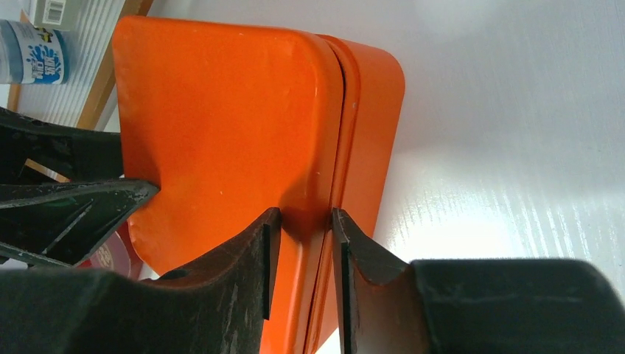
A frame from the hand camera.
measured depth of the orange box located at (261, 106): 146 mm.
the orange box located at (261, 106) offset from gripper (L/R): Left: 20 mm.
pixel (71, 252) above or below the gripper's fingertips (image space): Below.
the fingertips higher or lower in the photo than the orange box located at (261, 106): Lower.
